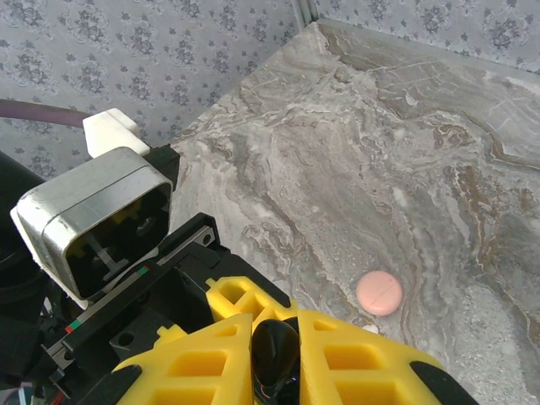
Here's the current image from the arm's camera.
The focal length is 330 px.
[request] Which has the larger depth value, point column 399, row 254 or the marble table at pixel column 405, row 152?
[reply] the marble table at pixel column 405, row 152
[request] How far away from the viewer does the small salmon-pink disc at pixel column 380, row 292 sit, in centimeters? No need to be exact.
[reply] about 36 centimeters
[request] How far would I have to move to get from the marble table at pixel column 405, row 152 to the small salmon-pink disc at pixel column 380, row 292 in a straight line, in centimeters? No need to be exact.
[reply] about 22 centimeters
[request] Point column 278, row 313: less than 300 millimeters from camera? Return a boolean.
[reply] true
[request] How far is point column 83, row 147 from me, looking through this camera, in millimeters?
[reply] about 638 millimeters
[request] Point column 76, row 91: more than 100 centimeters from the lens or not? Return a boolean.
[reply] false
